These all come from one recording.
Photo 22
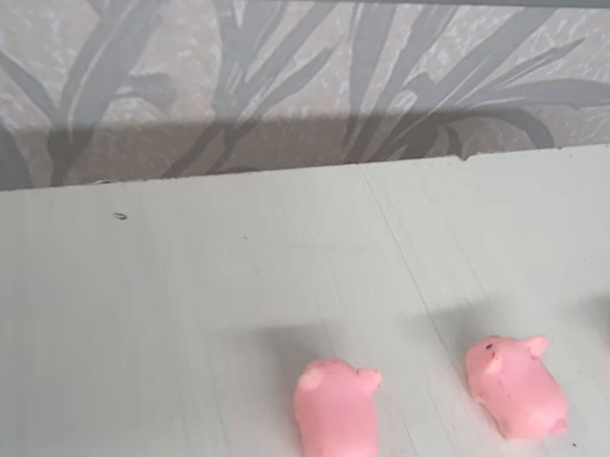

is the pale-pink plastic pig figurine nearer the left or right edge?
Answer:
Right.
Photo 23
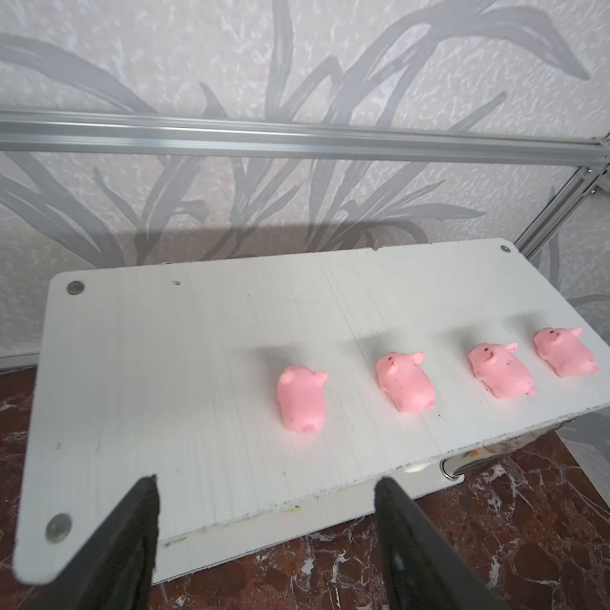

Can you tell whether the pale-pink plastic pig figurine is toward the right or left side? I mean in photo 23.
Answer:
Right.
